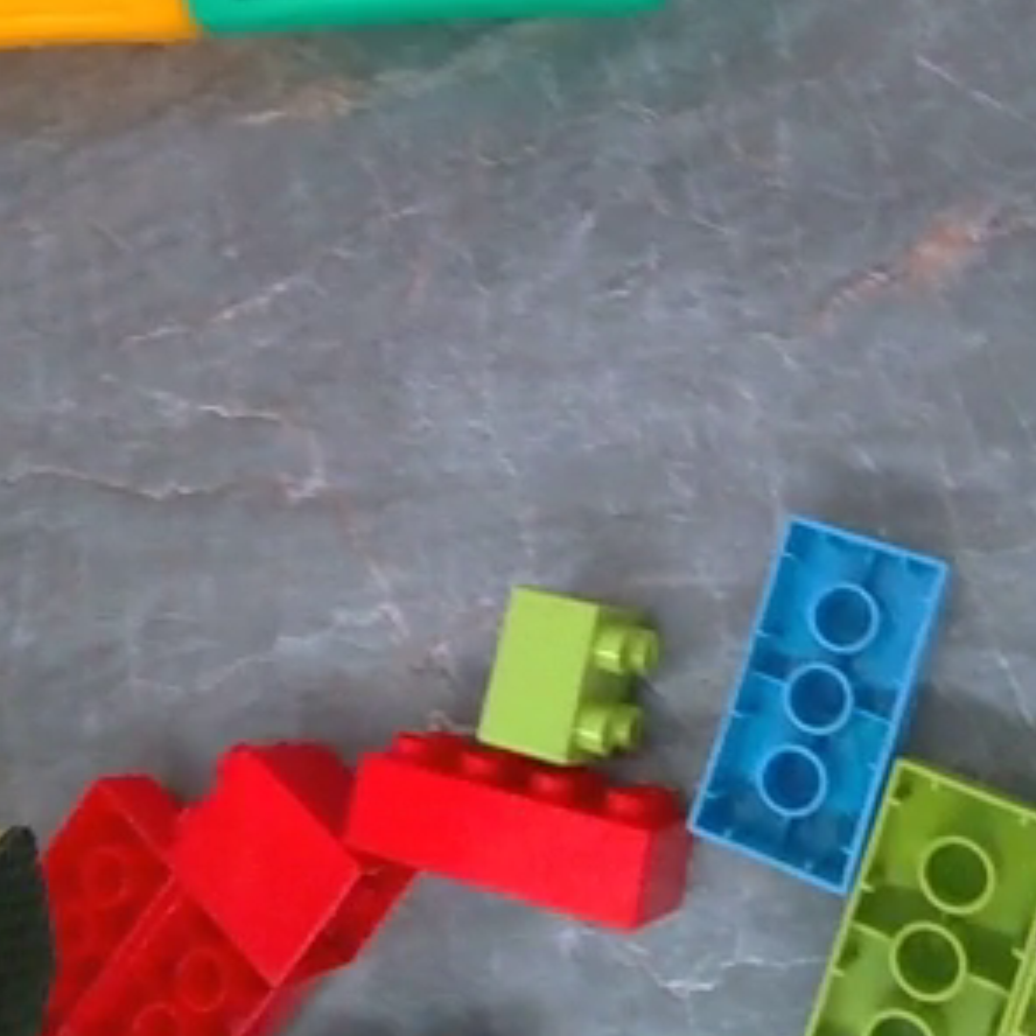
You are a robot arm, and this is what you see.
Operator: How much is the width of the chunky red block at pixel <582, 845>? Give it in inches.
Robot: Around 1 inch across.
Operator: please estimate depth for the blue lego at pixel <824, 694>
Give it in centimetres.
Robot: Estimated at 27 centimetres.
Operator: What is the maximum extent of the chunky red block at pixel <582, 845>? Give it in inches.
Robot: 3 inches, roughly.
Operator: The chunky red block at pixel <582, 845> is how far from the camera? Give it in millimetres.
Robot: Maybe 259 millimetres.
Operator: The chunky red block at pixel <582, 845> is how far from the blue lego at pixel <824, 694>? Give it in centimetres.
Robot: 5 centimetres or so.
